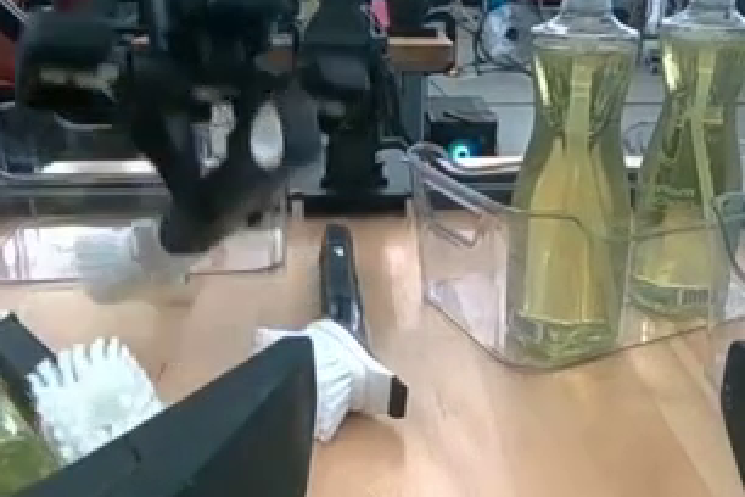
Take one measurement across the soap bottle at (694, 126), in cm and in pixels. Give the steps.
Physical size ≈ 5.2 cm
Opposite edges: (657, 122), (737, 132)
Apparent size = √((737 − 657)² + (132 − 122)²) = 81 px
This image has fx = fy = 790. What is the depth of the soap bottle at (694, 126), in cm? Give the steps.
Distance = focal length × physical size / apparent size = 790 × 5.2 / 81 = 50.7 cm
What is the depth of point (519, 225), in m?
0.48
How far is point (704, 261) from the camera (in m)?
0.54
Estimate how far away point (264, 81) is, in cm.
42.1
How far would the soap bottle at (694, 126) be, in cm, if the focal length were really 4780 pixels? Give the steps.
Distance = focal length × physical size / apparent size = 4780 × 5.2 / 81 = 306.9 cm
